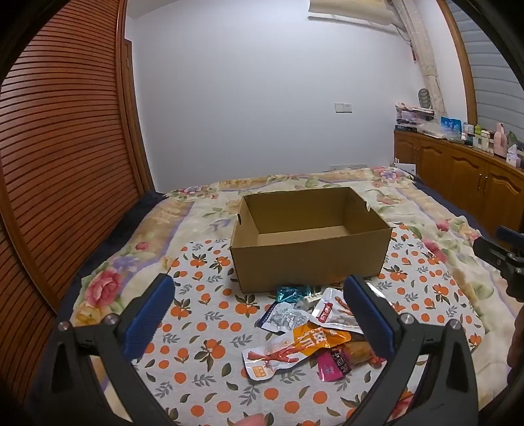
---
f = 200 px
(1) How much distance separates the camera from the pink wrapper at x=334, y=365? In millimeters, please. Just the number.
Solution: 228
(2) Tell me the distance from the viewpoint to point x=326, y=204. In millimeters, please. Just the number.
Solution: 556
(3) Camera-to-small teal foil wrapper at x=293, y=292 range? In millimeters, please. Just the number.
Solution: 370
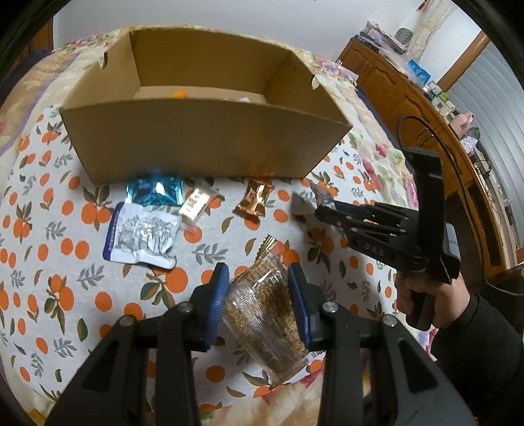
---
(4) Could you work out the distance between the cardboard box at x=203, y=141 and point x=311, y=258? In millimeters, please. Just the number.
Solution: 195
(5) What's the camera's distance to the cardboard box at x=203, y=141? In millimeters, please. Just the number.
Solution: 184
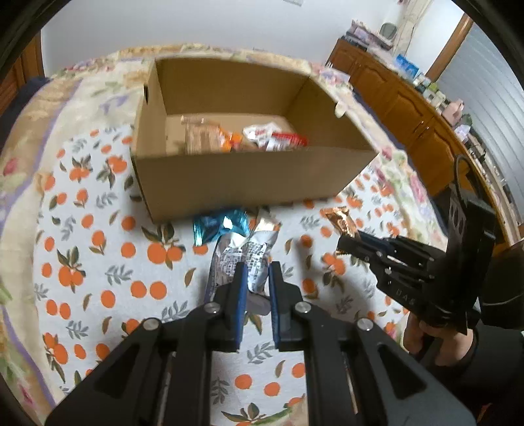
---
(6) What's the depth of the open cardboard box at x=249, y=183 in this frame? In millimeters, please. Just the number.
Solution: 219
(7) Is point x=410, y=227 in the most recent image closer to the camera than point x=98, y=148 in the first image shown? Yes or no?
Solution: Yes.
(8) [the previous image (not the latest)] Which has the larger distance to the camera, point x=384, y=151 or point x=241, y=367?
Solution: point x=384, y=151
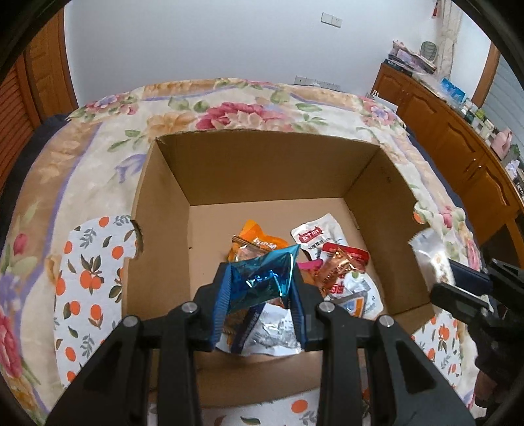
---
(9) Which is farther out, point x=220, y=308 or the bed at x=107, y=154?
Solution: bed at x=107, y=154
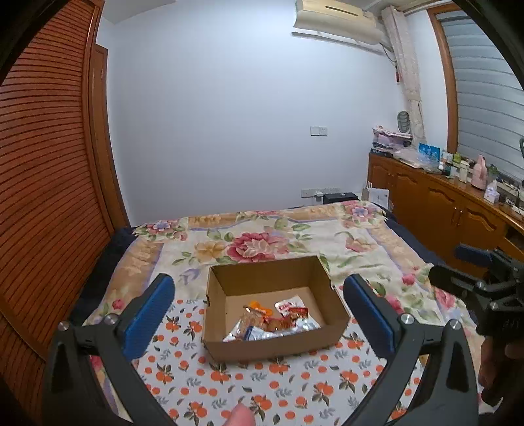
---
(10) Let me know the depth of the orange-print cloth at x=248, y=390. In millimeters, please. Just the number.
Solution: 321
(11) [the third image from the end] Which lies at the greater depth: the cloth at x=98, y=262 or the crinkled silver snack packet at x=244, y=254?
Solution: cloth
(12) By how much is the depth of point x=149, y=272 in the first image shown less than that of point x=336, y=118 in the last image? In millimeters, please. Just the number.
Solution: 1210
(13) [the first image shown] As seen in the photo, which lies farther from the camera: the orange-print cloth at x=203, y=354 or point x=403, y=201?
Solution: point x=403, y=201
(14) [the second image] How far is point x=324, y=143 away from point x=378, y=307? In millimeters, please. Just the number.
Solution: 271
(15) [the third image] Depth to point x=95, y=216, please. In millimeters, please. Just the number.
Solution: 206
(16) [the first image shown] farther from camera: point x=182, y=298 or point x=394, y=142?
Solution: point x=394, y=142
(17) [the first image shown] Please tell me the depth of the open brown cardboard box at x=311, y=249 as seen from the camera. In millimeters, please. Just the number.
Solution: 341
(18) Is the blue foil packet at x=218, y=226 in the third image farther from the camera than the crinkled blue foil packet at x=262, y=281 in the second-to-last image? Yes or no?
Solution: Yes.
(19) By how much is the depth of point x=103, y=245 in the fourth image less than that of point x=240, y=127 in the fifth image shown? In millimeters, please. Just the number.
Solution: 1396
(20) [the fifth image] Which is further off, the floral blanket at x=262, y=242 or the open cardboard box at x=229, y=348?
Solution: floral blanket
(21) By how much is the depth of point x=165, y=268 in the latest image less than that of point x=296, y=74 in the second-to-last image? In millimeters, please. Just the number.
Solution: 564
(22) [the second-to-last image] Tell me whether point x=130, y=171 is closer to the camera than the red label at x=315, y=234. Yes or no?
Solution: No.
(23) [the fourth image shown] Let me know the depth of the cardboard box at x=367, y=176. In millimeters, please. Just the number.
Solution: 284
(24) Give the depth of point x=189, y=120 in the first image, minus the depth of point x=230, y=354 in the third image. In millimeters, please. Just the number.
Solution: 1461
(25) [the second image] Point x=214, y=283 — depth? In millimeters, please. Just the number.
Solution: 97
